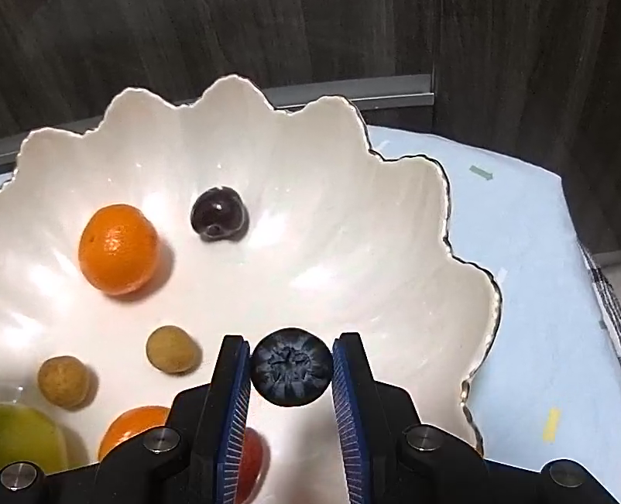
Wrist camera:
Pixel <614, 446> has a depth from the camera of 0.163 metres.
Pixel <465, 301> appears at a camera distance of 0.163 metres.
The camera depth at pixel <51, 385> is 0.194 metres.
Along the camera's viewing axis, pixel <204, 288> is 0.246 metres out.
Comparing pixel <44, 39> with pixel <450, 316>, the nearer to the camera is pixel <450, 316>.
